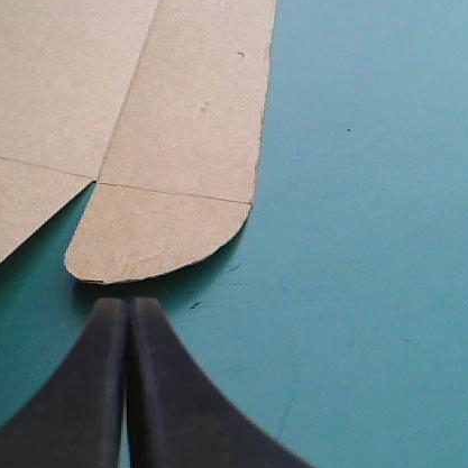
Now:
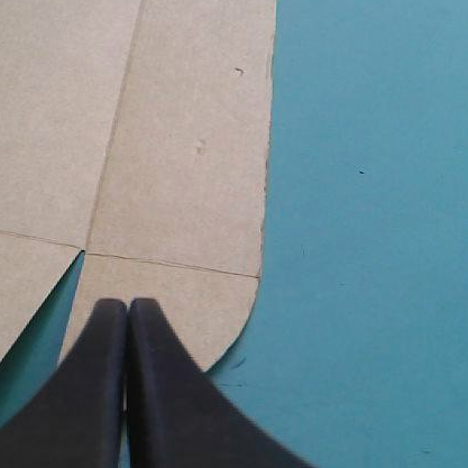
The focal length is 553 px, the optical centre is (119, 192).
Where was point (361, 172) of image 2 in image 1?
[349, 130]
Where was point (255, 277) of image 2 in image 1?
[248, 203]
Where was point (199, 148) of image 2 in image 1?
[202, 108]
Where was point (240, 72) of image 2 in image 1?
[242, 55]
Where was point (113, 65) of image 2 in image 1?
[131, 47]
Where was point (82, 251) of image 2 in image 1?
[94, 181]
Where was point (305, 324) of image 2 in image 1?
[291, 240]
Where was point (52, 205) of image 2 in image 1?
[70, 144]
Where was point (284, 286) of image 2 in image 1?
[273, 211]
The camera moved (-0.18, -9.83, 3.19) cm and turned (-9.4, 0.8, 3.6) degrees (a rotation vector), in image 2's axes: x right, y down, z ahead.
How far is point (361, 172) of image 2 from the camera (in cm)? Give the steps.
Match in image 1: (349, 130)
Lens distortion: small
Corrected for the turn = (349, 130) rotated by (9.4, -0.8, -3.6) degrees = (340, 21)
Parallax in y = 21 - 172 = -151 px
Pixels from centre = 21 - 192 = -171 px
Depth = (focal length * move down - pixels from centre * move ahead) / parallax = (553 * (-9.83) - (-171) * 3.19) / (-151) = (-5435.99 - (-545.49)) / (-151) = -4890.5 / (-151) = 32.4 cm
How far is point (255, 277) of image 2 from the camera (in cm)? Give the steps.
Match in image 1: (248, 203)
Lens distortion: small
Corrected for the turn = (248, 203) rotated by (9.4, -0.8, -3.6) degrees = (239, 104)
Parallax in y = 104 - 277 = -173 px
Pixels from centre = 104 - 192 = -88 px
Depth = (focal length * move down - pixels from centre * move ahead) / parallax = (553 * (-9.83) - (-88) * 3.19) / (-173) = (-5435.99 - (-280.72)) / (-173) = -5155.27 / (-173) = 29.8 cm
